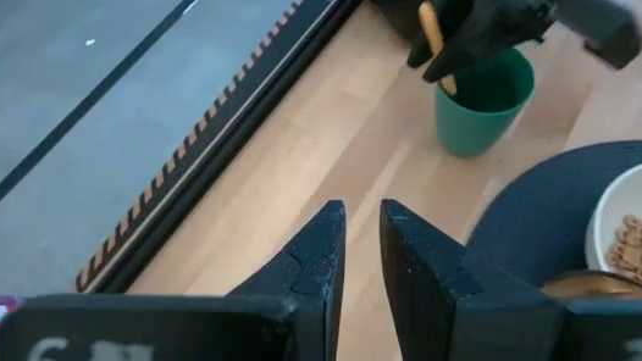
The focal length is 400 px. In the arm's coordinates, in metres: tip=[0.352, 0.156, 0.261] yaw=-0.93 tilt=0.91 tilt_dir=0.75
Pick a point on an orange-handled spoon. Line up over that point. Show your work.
Orange-handled spoon: pixel (430, 34)
Going straight down, the gripper lands at: (379, 330)
Offset right in the image ≈ 0.052 m
Offset up in the image ≈ 0.171 m
Image right, in the arm's axes = (cos(yaw), sin(yaw)) = (cos(-0.93), sin(-0.93)) = (0.598, -0.802)
Image up, in the arm's axes = (-sin(yaw), cos(yaw)) = (0.802, 0.598)
Move = offset right * image right + offset up * image up = 0.052 * (0.598, -0.802) + 0.171 * (0.802, 0.598) = (0.168, 0.061) m
New position = tip + move = (0.352, 0.156) + (0.168, 0.061) = (0.520, 0.217) m
Length of the move = sqrt(0.168^2 + 0.061^2) = 0.179 m
Lined up before the move (within 0.02 m)? 0.179 >= 0.02, so no
